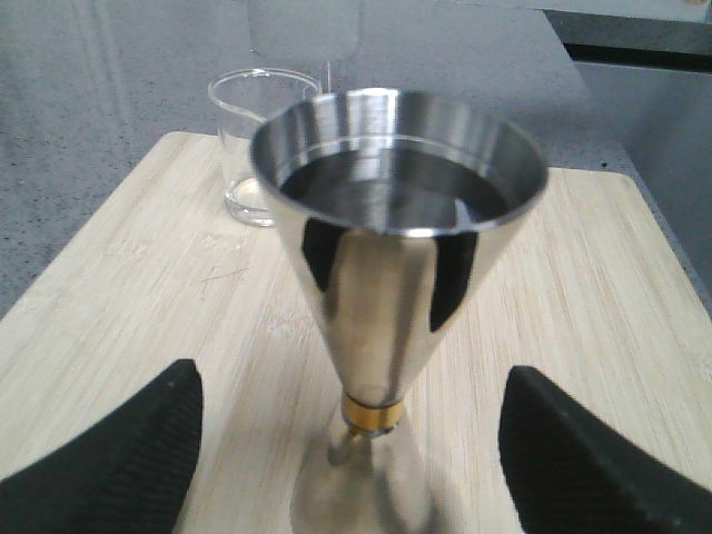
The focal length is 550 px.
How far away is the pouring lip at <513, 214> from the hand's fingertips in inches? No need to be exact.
2 in, roughly.
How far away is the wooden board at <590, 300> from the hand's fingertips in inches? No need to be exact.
6 in, roughly.
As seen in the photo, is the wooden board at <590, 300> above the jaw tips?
Yes.
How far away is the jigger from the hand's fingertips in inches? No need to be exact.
2 in, roughly.
